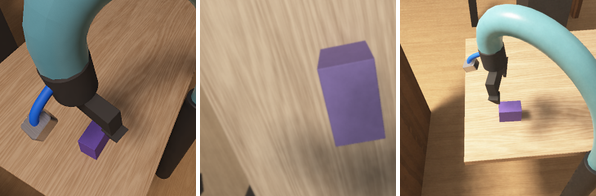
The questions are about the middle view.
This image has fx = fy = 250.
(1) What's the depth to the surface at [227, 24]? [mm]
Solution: 269 millimetres
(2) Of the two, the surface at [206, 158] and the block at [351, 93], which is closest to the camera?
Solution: the block at [351, 93]
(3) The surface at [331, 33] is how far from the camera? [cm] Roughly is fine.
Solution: 26 centimetres
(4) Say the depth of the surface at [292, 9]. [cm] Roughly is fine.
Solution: 25 centimetres
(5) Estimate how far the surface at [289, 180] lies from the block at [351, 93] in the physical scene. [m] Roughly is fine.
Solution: 0.19 metres
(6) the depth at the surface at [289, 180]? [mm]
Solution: 357 millimetres
